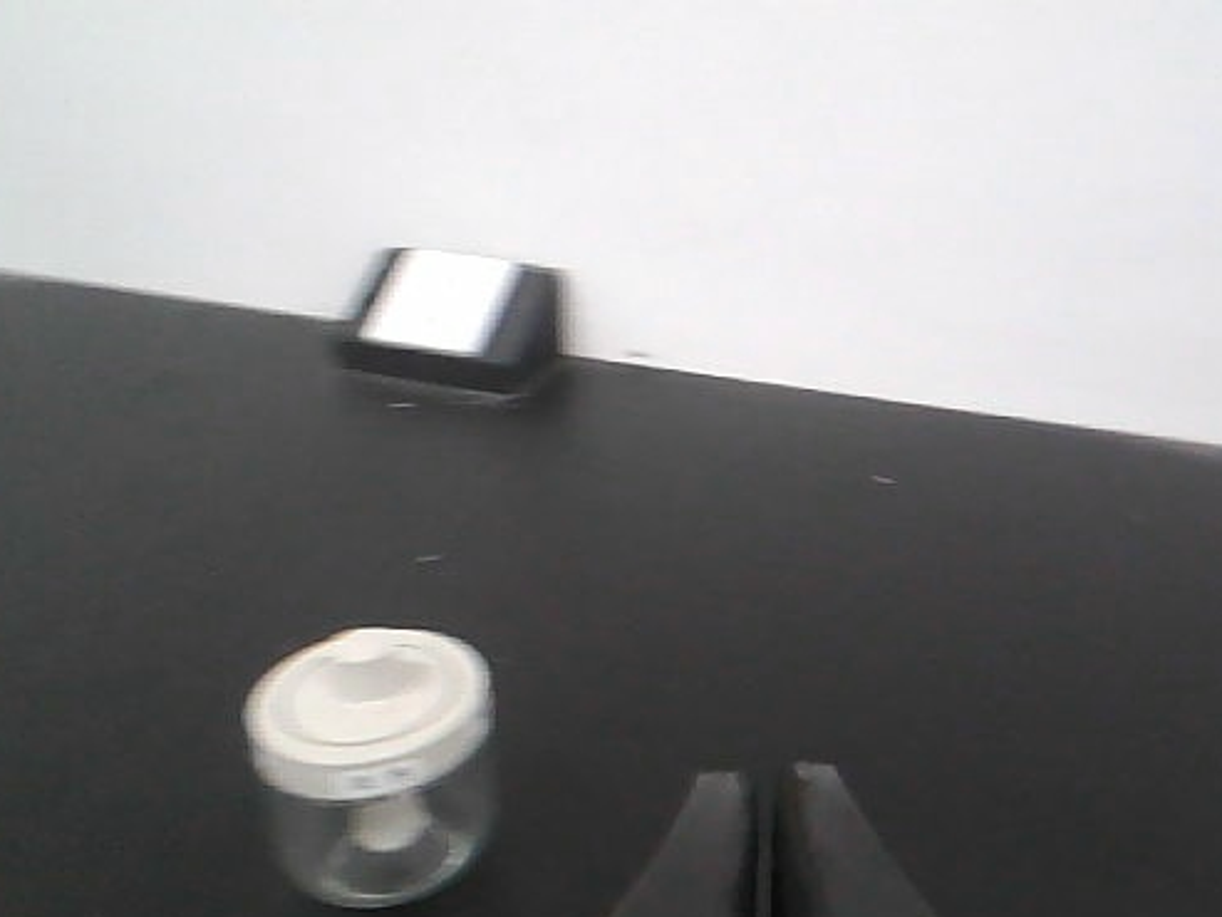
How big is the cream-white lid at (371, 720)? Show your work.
True size ≈ 6.2 cm
Endpoints: (351, 629), (387, 794)
Size in the image = √((387 − 351)² + (794 − 629)²) = 169 px
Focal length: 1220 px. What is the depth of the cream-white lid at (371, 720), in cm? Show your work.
Distance = focal length × true size ÷ size in the image = 1220 × 6.2 ÷ 169 = 44.8 cm
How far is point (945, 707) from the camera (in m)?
0.578
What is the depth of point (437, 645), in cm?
46.9
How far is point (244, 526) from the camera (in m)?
0.713
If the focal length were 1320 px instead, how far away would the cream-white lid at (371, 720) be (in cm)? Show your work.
Distance = focal length × true size ÷ size in the image = 1320 × 6.2 ÷ 169 = 48.4 cm
